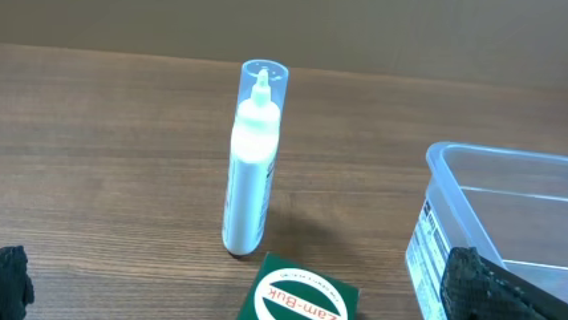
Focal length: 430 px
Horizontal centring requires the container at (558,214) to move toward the left.
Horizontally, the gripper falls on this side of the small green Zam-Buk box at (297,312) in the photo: left
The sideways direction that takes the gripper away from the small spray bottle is left.
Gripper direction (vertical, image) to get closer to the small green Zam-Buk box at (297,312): down.
